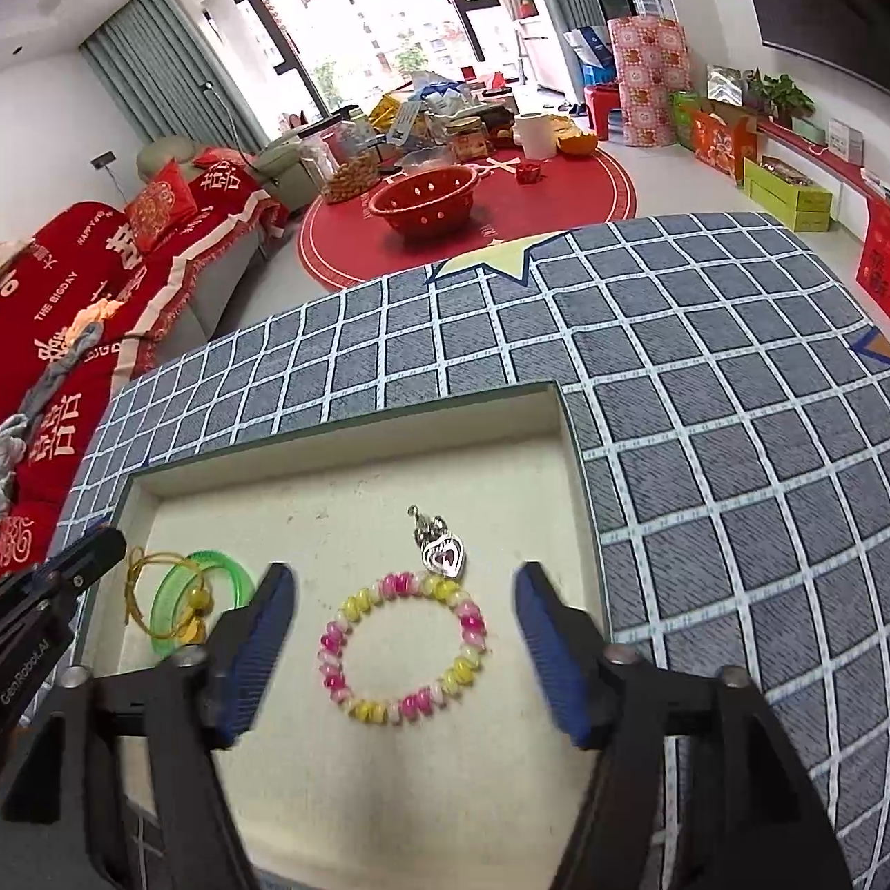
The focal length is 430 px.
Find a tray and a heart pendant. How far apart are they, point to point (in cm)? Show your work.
Tray: at (469, 795), depth: about 12.3 cm
Heart pendant: at (442, 554), depth: about 18.1 cm
Difference across the image: about 8.6 cm
Depth difference = 18.1 - 12.3 = 5.8 cm
Total distance = sqrt(difference across the image^2 + depth difference^2) = sqrt(8.6^2 + 5.8^2) = 10.4 cm
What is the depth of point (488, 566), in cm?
17.4
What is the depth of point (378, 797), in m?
0.132
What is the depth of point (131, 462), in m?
0.341
